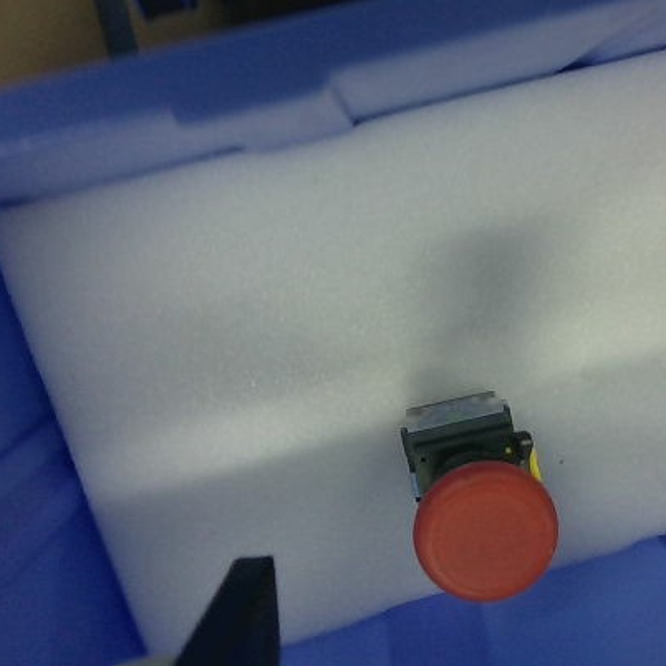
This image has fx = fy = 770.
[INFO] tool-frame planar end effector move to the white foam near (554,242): Right: 1.0 inches; up: 2.5 inches.
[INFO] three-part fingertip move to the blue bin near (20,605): Left: 5.5 inches; down: 1.7 inches; forward: 2.5 inches.
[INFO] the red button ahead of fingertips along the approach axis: 1.4 inches.
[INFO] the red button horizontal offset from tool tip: Left: 0.1 inches.
